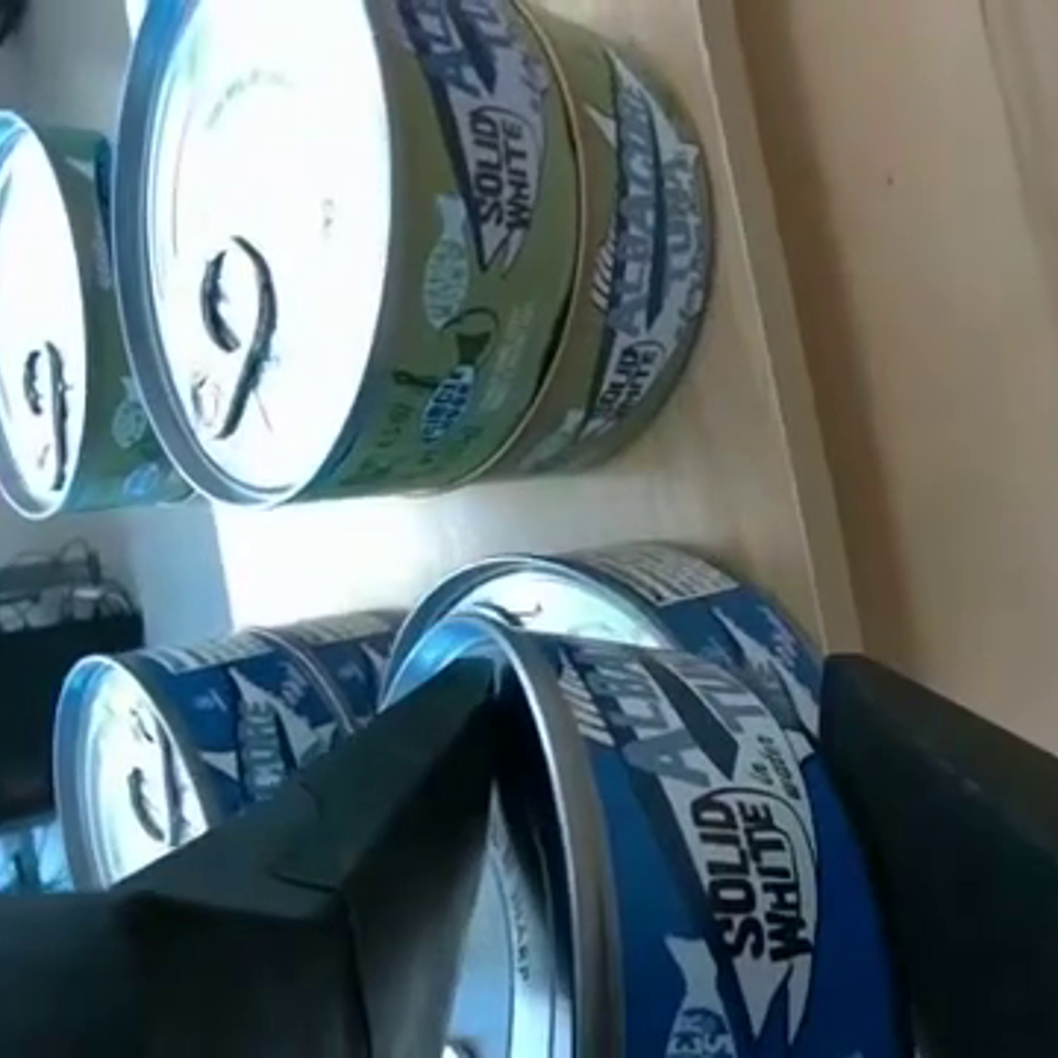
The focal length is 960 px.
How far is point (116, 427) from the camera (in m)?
0.19
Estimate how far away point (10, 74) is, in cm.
288.5
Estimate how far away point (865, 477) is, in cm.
18.7
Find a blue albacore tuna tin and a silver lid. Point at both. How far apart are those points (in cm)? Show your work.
Blue albacore tuna tin: at (189, 721), depth ≈ 16.7 cm
Silver lid: at (22, 310), depth ≈ 19.8 cm
Gap in the image plane ≈ 9.3 cm
Depth gap = 19.8 - 16.7 = 3.1 cm
Total distance = √(gap in the image plane² + depth gap²) = √(9.3² + 3.1²) = 9.8 cm
